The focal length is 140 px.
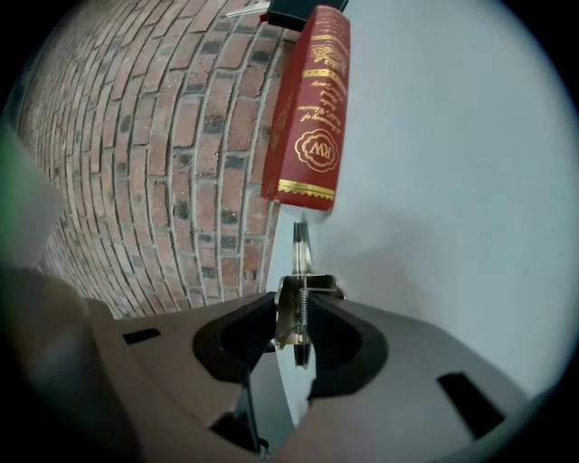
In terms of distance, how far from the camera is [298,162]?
8.8 centimetres

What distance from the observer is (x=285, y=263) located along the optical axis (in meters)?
0.229

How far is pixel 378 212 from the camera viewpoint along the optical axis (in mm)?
68

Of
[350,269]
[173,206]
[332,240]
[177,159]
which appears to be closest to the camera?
[350,269]

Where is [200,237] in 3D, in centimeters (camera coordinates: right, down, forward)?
(-21.6, 1.8, 29.3)

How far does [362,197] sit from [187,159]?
317 millimetres

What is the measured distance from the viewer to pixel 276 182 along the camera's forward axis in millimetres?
101

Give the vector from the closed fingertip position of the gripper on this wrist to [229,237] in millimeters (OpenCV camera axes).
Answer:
(-139, -35, 205)

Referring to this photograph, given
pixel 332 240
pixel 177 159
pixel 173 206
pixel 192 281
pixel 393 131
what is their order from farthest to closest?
1. pixel 192 281
2. pixel 173 206
3. pixel 177 159
4. pixel 332 240
5. pixel 393 131

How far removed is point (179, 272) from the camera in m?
0.313

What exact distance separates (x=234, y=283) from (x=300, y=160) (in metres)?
0.390

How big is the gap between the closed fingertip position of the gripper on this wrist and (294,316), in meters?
0.022

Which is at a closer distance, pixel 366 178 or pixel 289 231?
pixel 366 178

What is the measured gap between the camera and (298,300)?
10.3 centimetres

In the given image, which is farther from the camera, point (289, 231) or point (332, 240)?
point (289, 231)

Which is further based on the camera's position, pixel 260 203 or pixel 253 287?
pixel 253 287

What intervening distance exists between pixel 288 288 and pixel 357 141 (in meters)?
0.124

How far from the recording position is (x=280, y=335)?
96 mm

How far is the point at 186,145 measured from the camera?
0.209 meters

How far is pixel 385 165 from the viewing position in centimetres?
6.3

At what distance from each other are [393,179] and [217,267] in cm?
39.4

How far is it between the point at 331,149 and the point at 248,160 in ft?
0.721

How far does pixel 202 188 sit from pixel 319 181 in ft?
0.877

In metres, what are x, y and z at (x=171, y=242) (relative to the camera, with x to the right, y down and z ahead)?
(-0.297, 0.033, 0.277)

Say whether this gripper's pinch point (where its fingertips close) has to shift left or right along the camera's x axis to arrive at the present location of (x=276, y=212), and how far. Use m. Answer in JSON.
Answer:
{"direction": "left", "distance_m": 0.024}

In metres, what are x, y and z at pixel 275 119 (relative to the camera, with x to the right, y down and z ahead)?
(-0.022, -0.173, 0.178)

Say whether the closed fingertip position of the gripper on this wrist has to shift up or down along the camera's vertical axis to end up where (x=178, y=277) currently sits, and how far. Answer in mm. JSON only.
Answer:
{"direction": "down", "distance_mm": 85}
